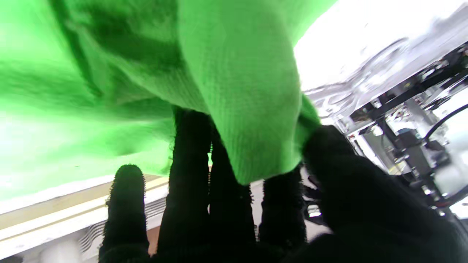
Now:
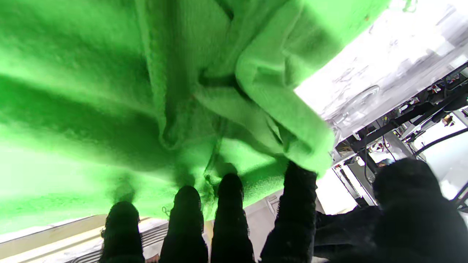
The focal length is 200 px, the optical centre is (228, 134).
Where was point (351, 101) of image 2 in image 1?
[374, 58]
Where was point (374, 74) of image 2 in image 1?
[406, 22]
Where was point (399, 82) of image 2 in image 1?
[433, 34]
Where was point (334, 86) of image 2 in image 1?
[357, 36]
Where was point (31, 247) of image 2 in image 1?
[37, 216]
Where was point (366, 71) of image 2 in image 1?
[398, 17]
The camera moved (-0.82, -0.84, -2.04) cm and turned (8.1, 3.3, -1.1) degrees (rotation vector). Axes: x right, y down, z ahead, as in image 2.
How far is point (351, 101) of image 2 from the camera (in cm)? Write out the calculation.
In image 1: (374, 58)
Lens distortion: small
With the camera's turn undone = (374, 58) rotated by (-8.1, -3.3, 1.1) degrees = (353, 94)
Parallax in y = 94 - 101 = -7 px, too small to triangulate
Depth by eye ≈ 31.8 cm
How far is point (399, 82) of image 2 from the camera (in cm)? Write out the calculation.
In image 1: (433, 34)
Lens distortion: too large to triangulate
Depth by eye ≈ 36.8 cm
